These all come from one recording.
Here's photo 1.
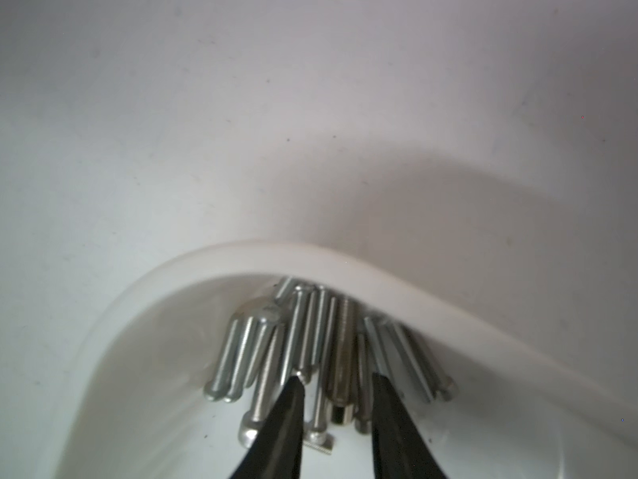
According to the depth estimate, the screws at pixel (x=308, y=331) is 4.1 inches from the camera.
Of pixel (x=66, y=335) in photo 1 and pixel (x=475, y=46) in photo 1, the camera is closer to pixel (x=475, y=46) in photo 1.
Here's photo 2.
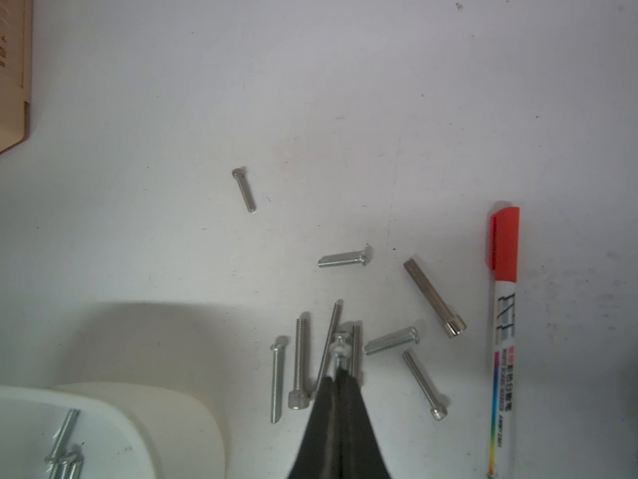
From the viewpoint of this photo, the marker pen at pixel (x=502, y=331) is 5.7 inches away.
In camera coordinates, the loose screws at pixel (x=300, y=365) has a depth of 6.8 inches.
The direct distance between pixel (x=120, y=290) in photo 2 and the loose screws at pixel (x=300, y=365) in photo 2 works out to 6.4 inches.
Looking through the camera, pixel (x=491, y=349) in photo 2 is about 6.0 inches away.
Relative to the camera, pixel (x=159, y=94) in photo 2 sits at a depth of 10.7 inches.
